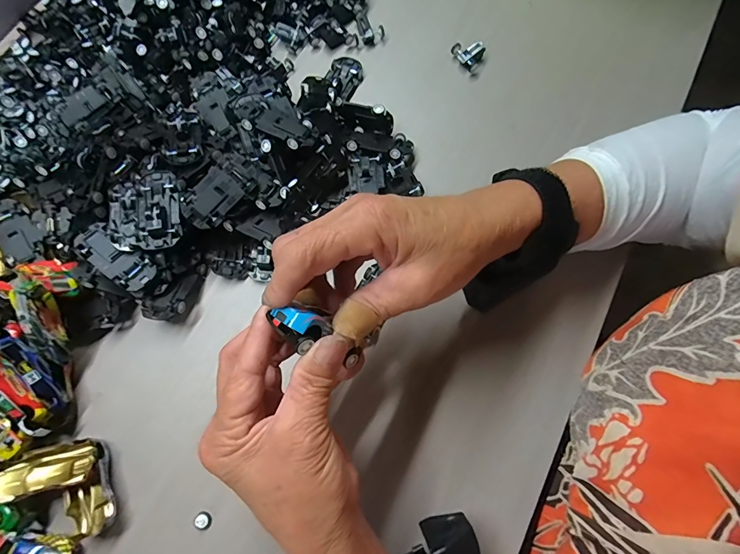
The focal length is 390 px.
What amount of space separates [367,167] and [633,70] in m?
0.439

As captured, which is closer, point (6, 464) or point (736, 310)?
point (736, 310)

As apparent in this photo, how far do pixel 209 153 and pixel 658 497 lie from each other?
1.215 feet

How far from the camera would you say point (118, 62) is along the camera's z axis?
347mm

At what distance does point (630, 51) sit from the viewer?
1.669 ft

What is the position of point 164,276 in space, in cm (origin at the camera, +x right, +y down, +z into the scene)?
(-15.9, -0.1, 30.5)

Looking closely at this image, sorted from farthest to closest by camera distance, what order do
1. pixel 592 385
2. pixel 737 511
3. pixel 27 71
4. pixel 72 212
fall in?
pixel 27 71 → pixel 72 212 → pixel 592 385 → pixel 737 511

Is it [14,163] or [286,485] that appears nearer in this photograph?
[286,485]

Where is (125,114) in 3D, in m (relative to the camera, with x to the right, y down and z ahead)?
(-0.214, -0.143, 0.345)

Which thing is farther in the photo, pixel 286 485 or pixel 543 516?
pixel 543 516

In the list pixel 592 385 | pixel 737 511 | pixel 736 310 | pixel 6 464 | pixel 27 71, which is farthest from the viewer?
pixel 27 71

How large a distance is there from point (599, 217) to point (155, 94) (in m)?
0.382

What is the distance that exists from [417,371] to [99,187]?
29.3 cm

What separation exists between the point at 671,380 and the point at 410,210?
164 millimetres

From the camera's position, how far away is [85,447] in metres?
0.284

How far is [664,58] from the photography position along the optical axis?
0.492 metres

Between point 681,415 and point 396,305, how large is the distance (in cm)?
14.9

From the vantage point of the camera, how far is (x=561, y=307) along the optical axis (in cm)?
31.8

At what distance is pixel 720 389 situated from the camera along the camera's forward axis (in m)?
0.186

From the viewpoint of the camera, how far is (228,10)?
372 millimetres

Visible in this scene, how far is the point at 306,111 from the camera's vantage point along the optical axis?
0.332 meters

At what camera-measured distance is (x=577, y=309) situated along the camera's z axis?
317mm

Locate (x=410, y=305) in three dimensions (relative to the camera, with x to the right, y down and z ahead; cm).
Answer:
(2.1, 1.5, 20.1)
